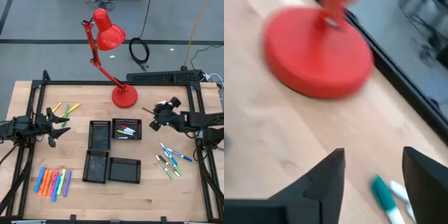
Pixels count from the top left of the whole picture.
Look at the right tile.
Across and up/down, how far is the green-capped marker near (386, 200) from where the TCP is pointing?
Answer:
right 2.7 cm and down 10.4 cm
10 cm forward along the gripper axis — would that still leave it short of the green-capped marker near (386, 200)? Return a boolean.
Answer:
false
